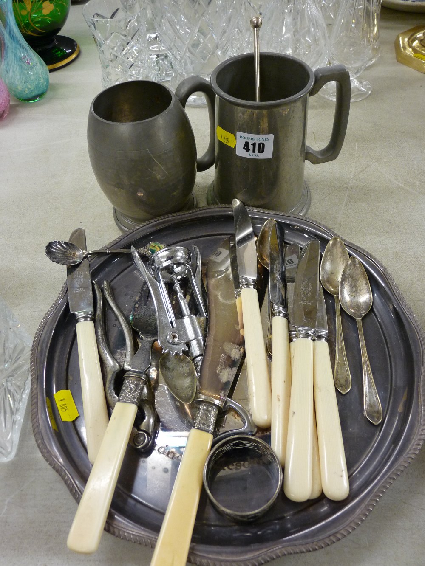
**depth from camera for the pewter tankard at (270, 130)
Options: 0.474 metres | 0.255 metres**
0.474 metres

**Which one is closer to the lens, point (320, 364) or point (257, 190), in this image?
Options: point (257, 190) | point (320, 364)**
point (320, 364)

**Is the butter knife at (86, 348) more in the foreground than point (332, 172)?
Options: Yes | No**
Yes

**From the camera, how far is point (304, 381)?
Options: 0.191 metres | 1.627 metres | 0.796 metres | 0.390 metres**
0.390 metres

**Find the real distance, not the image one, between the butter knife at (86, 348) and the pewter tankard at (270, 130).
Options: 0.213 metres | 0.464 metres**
0.213 metres

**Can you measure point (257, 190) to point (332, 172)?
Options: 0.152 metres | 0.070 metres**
0.152 metres

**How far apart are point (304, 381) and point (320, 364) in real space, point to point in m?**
0.020 metres

